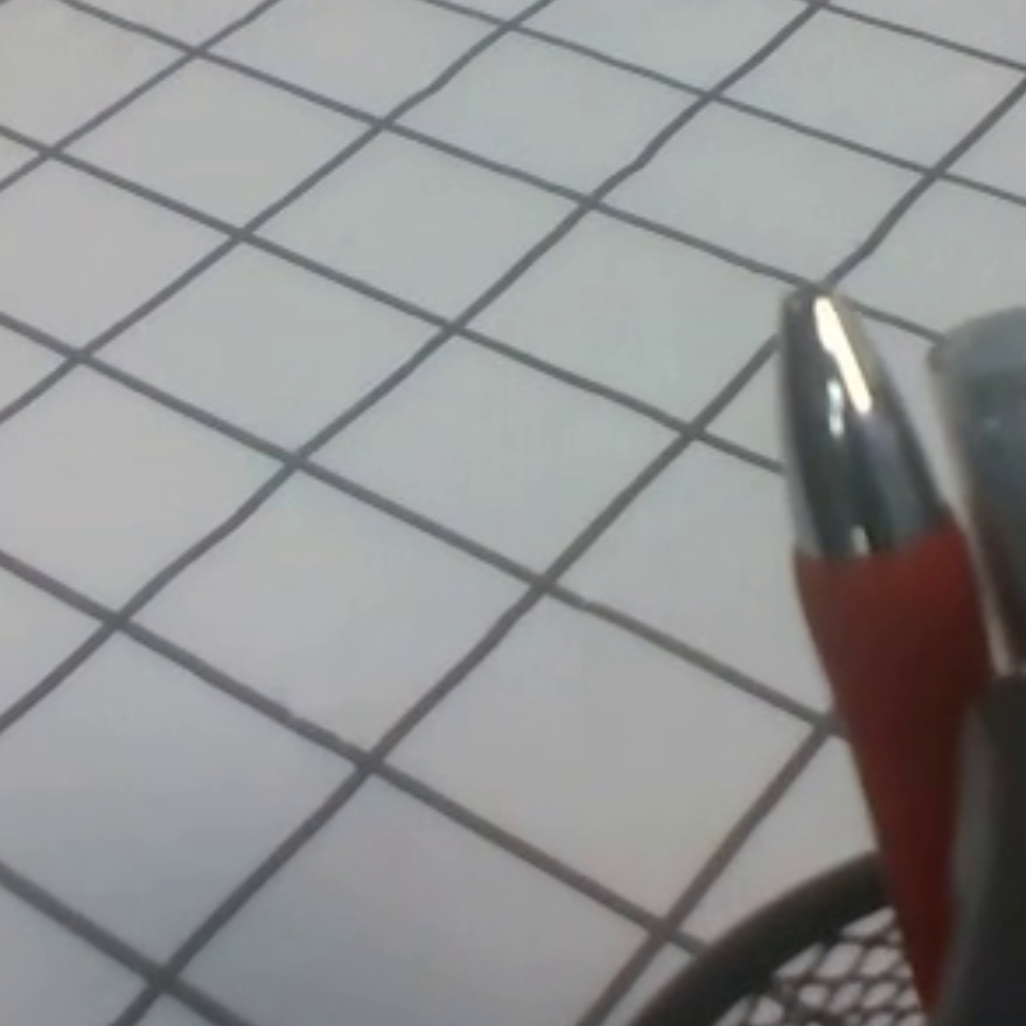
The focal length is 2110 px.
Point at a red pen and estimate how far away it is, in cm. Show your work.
Location: (884, 562)
Edges: (822, 661), (980, 614)
Apparent size = sqrt((980 - 822)^2 + (661 - 614)^2) = 165 px
Real size ≈ 1.1 cm
Depth = focal length * real size / apparent size = 2110 * 1.1 / 165 = 14.1 cm
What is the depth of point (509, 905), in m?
0.267
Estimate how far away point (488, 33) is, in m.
0.423
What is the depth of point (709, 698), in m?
0.291
